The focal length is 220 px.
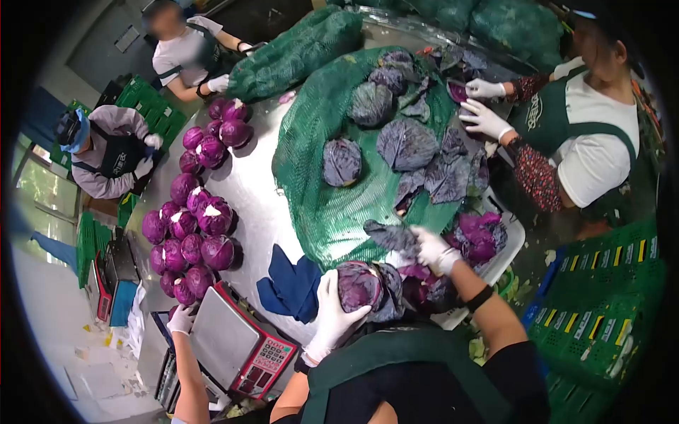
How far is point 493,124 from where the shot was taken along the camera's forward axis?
1.557 feet

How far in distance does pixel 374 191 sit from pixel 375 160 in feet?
0.328

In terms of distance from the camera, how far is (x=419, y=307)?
0.837m

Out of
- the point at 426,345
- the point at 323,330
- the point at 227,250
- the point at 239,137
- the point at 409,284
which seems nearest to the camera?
the point at 426,345

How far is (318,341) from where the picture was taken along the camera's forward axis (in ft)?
1.255

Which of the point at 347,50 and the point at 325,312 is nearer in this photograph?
the point at 325,312

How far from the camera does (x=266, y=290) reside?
0.577 metres

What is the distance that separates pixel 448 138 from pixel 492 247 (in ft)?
1.809

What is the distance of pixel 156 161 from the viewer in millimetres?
911

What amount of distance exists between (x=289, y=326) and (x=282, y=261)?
200 mm

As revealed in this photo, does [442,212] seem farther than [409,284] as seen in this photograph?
No

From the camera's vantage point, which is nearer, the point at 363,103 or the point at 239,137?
the point at 363,103

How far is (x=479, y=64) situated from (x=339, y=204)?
2.911 feet

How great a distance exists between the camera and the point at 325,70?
0.616 metres

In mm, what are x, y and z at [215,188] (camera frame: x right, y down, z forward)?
(-490, -81, 736)

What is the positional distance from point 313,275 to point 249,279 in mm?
227

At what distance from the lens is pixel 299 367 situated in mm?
353

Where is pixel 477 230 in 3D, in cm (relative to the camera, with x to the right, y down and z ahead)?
(57.5, 9.2, 79.2)

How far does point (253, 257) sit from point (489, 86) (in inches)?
37.17

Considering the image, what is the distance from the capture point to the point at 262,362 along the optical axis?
1.574ft

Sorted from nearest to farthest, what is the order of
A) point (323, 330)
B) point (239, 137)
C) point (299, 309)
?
point (323, 330), point (299, 309), point (239, 137)

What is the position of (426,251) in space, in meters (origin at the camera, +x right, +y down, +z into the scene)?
(0.187, 0.094, 0.454)

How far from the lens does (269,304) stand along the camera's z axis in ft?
1.823
